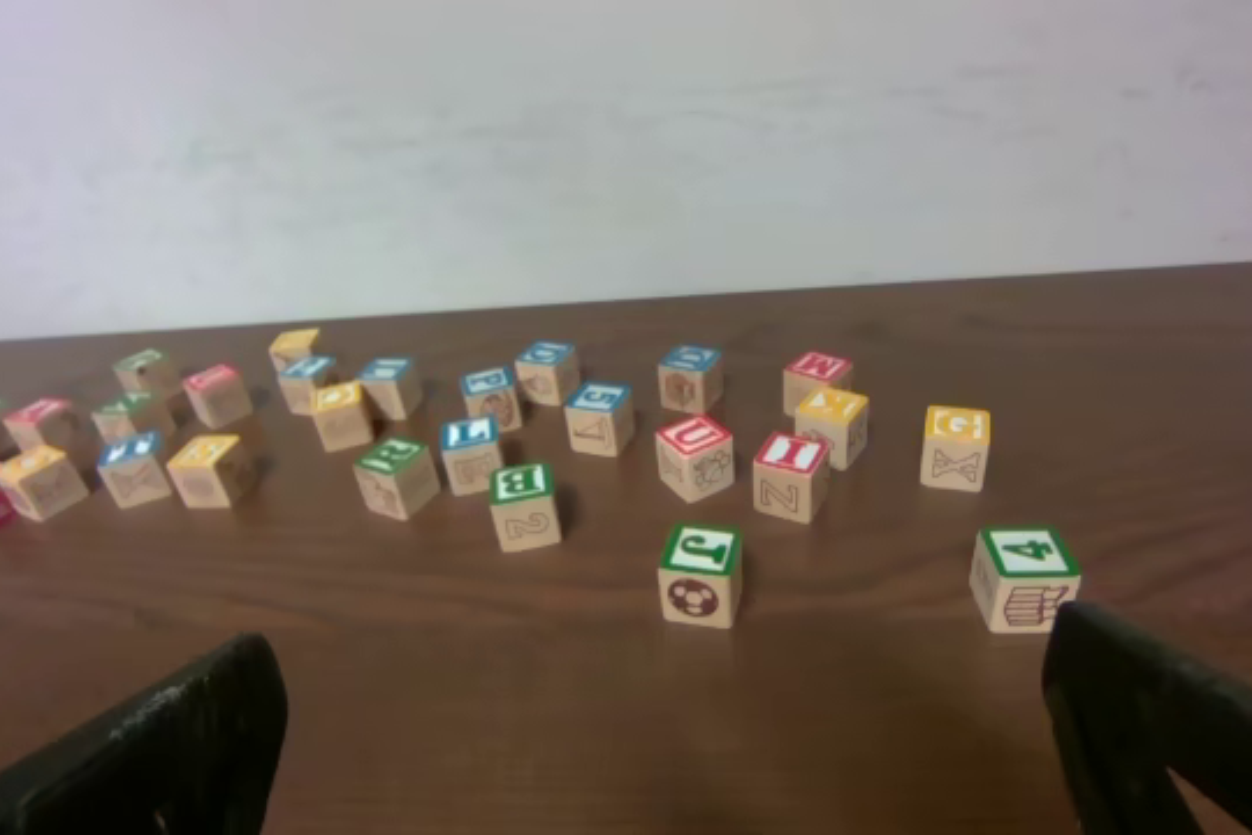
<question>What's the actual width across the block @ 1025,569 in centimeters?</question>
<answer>About 4.0 cm across.</answer>
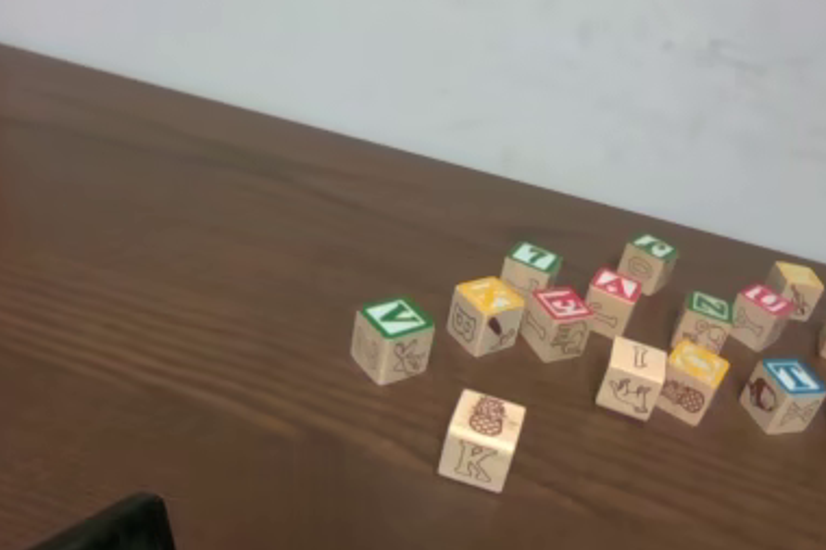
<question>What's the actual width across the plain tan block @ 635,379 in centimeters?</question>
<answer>About 2.9 cm across.</answer>
